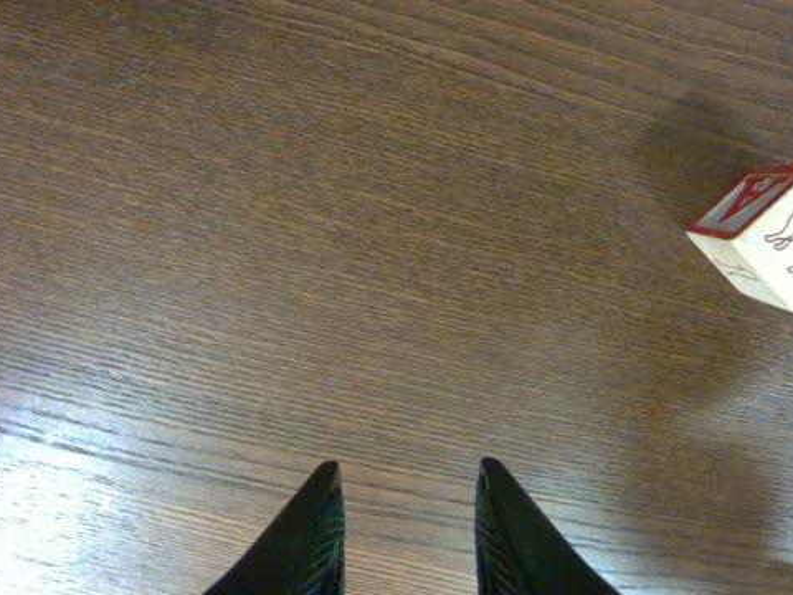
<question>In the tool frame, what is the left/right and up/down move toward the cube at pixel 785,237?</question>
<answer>0.104 m right, 0.023 m up.</answer>
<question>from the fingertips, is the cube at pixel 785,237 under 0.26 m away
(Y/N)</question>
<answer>Y.</answer>
